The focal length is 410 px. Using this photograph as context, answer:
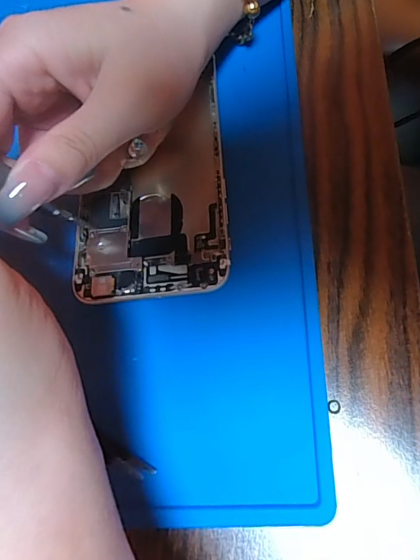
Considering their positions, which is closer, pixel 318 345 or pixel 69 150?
pixel 69 150

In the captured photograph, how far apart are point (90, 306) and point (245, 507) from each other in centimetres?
9.3

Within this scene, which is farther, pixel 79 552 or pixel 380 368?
pixel 380 368

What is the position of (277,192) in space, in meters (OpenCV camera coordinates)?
(0.032, -0.041, 0.182)

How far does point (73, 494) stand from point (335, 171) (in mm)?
153

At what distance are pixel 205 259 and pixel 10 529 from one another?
0.354ft

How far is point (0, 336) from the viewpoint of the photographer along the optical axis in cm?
9.2

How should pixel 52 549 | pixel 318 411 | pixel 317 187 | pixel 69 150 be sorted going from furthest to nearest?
pixel 317 187, pixel 318 411, pixel 69 150, pixel 52 549

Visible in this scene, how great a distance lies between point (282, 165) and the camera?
0.184 m

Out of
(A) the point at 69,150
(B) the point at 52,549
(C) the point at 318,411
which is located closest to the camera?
(B) the point at 52,549

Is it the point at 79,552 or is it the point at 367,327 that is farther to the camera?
the point at 367,327

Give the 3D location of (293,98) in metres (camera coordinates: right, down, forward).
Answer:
(0.044, -0.095, 0.195)

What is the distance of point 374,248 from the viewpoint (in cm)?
17.1

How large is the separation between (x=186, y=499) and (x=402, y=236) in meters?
0.130

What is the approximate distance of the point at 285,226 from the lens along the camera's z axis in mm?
177

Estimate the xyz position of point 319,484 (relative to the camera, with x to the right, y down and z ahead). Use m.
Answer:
(0.039, 0.068, 0.154)

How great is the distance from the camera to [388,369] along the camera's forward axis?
160 mm

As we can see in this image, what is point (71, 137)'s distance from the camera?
138mm

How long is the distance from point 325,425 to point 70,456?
94 mm

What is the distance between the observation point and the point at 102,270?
0.587 ft

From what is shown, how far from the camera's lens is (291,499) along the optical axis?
6.08 inches

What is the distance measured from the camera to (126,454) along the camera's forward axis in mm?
166
